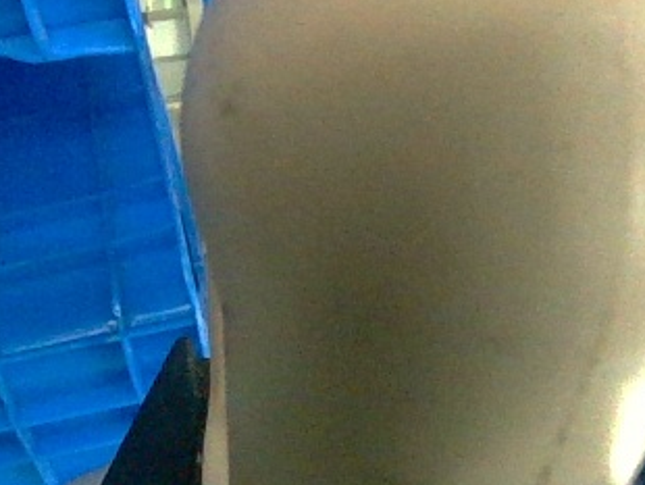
> The spot at pixel column 209, row 140 and the spot at pixel column 3, row 363: how much farther off is the second one? Give it in millimeters. A rough figure will do.
252 mm
> Out of the spot at pixel column 190, row 107 and the spot at pixel column 94, row 107, which one is the farther away?
the spot at pixel column 94, row 107
> Check the photo: how much farther is the spot at pixel column 111, row 307 than the spot at pixel column 288, row 136? Give it in millimeters. A rough figure will do.
274 mm
> How far off is the spot at pixel column 192, row 359 from whoever took this picture? Give it in millimeters. A rough figure will do.
95 mm
